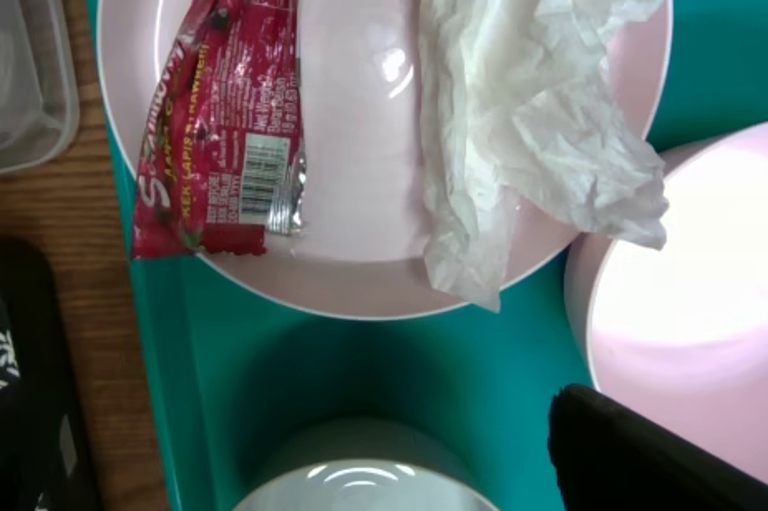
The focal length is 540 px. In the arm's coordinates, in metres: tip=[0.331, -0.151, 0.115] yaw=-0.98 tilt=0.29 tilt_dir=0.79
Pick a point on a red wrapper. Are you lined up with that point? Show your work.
Red wrapper: at (223, 163)
Where the gripper would land: (320, 252)
Error right in the picture ~ -0.034 m
Error up in the picture ~ 0.035 m
Picture right, in the arm's axes = (cos(yaw), sin(yaw)) = (cos(-0.98), sin(-0.98)) = (0.557, -0.830)
Picture up, in the arm's axes = (-sin(yaw), cos(yaw)) = (0.830, 0.557)
Move = error right * picture right + error up * picture up = -0.034 * (0.557, -0.830) + 0.035 * (0.830, 0.557) = (0.010, 0.048) m
Target = tip + move = (0.331, -0.151) + (0.010, 0.048) = (0.341, -0.103) m
Distance to move = sqrt(0.010**2 + 0.048**2) = 0.049 m
Lined up (within 0.02 m)? 0.049 >= 0.02, so no
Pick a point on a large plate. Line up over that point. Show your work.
Large plate: at (347, 274)
Where the gripper would land: (320, 252)
Error right in the picture ~ 0.011 m
Error up in the picture ~ -0.007 m
Picture right, in the arm's axes = (cos(yaw), sin(yaw)) = (cos(-0.98), sin(-0.98)) = (0.557, -0.830)
Picture up, in the arm's axes = (-sin(yaw), cos(yaw)) = (0.830, 0.557)
Move = error right * picture right + error up * picture up = 0.011 * (0.557, -0.830) + (-0.007) * (0.830, 0.557) = (0.000, -0.013) m
Target = tip + move = (0.331, -0.151) + (0.000, -0.013) = (0.331, -0.164) m
Distance to move = sqrt(0.000**2 + (-0.013)**2) = 0.013 m
Lined up before the move (within 0.02 m)? 0.013 < 0.02, so yes
